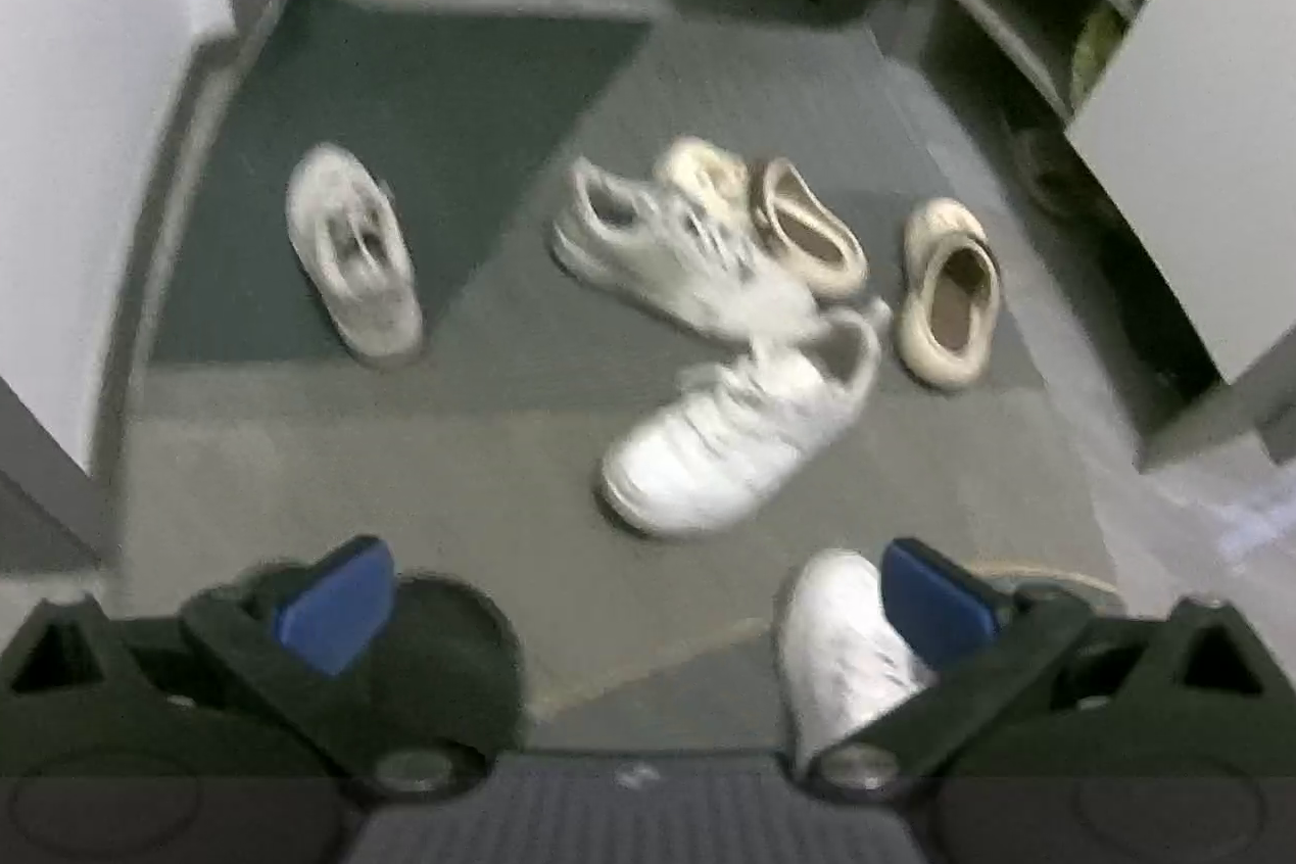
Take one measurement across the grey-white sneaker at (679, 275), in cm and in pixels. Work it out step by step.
True size ≈ 10.7 cm
Edge pixels: (663, 314), (708, 213)
Size in the image = √((708 - 663)² + (314 - 213)²) = 111 px
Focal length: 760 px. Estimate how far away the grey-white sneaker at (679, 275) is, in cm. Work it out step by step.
Depth = focal length · true size / size in the image = 760 · 10.7 / 111 = 73.3 cm
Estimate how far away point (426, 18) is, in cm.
98.0
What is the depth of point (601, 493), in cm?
64.5
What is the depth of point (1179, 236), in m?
0.68
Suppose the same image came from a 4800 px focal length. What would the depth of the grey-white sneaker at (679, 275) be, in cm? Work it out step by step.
Depth = focal length · true size / size in the image = 4800 · 10.7 / 111 = 462.7 cm
